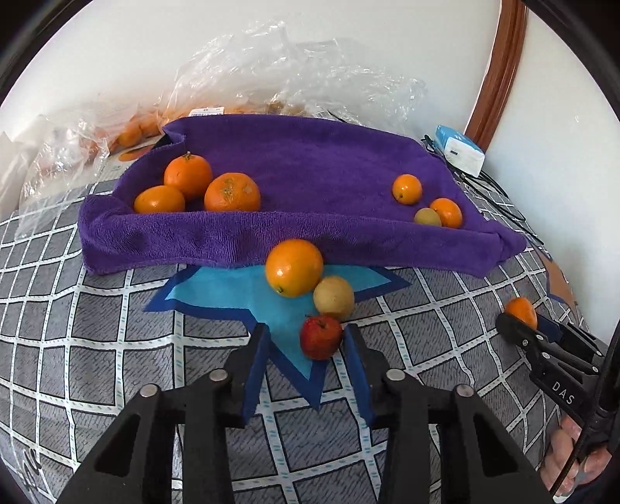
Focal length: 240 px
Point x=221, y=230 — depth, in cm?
12.9cm
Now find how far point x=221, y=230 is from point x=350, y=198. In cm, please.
12.8cm
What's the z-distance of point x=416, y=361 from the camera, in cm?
12.8cm
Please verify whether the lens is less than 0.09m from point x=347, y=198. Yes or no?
No
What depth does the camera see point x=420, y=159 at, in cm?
26.2cm
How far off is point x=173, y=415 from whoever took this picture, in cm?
6.0cm
